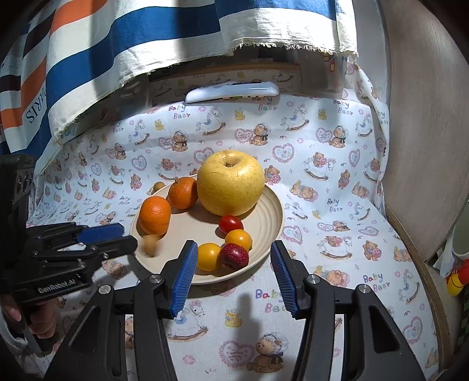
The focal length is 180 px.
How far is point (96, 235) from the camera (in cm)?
14.9
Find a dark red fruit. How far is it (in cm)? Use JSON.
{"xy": [233, 256], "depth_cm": 15.0}
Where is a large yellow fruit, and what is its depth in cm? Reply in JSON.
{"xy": [230, 178], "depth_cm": 19.8}
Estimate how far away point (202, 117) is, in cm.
25.3
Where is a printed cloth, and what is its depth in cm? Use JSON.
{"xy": [321, 152], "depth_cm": 25.9}
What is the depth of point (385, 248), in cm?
17.4
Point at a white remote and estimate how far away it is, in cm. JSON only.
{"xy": [227, 90], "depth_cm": 22.3}
